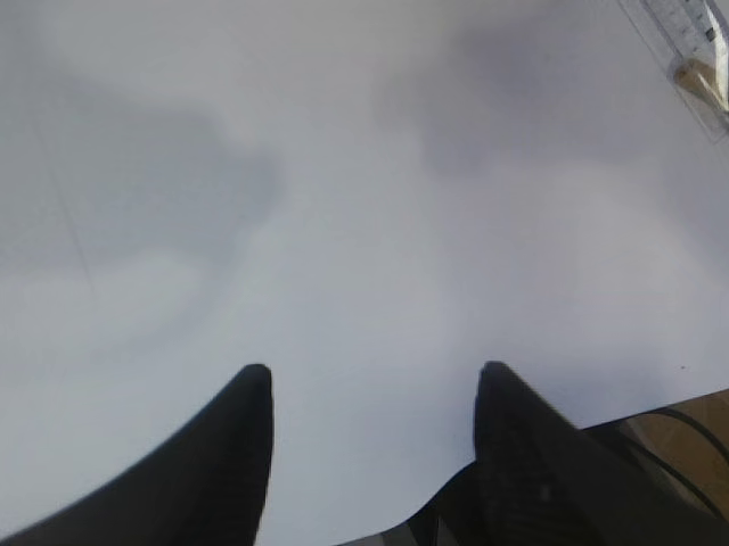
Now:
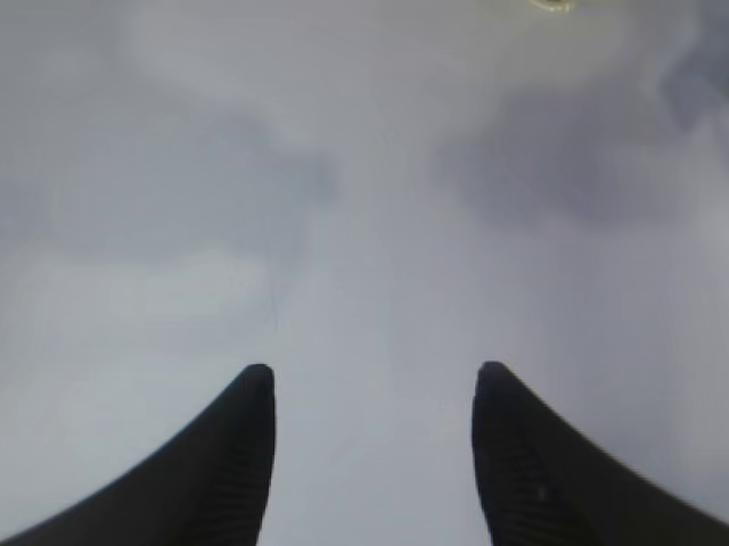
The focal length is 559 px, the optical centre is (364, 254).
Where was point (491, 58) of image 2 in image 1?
out of view
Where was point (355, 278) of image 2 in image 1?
[175, 229]
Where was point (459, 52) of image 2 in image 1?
out of view
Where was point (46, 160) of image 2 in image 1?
out of view
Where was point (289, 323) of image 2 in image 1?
[110, 288]
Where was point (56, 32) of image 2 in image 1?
out of view
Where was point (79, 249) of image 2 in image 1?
out of view
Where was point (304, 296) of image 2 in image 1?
[121, 256]
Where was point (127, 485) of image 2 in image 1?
on the gripper
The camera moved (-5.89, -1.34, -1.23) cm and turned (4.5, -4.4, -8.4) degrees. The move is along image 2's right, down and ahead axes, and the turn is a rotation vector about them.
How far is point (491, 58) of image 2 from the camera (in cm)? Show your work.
In image 1: out of view, so can't triangulate
Estimated depth ≈ 26.5 cm
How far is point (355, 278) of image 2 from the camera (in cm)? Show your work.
In image 1: (175, 229)
Lens distortion: small
With the camera's turn undone = (175, 229) rotated by (-4.5, 4.4, 8.4) degrees = (224, 249)
Shift in x = 224 - 355 = -131 px
Pixels from centre = 224 - 364 = -140 px
Depth = (focal length · move right - pixels from centre · move ahead) / shift = (559 · (-5.89) - (-140) · (-1.23)) / (-131) = (-3292.51 - 172.2) / (-131) = -3464.71 / (-131) = 26.4 cm
